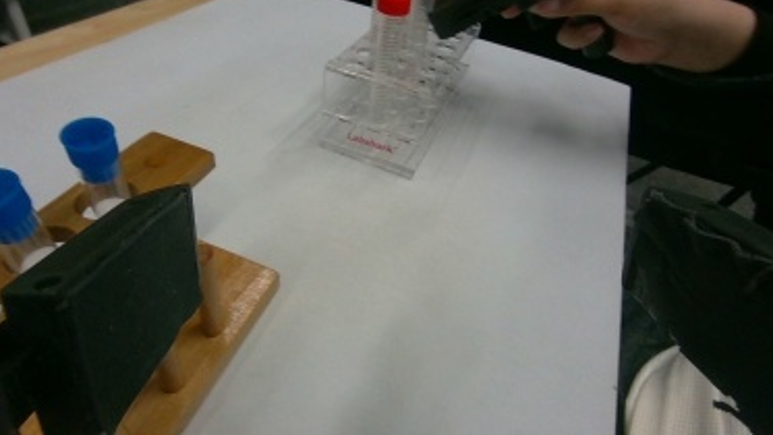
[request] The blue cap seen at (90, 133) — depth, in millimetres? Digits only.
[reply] 152
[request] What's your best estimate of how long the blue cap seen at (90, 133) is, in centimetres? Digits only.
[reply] 2.1
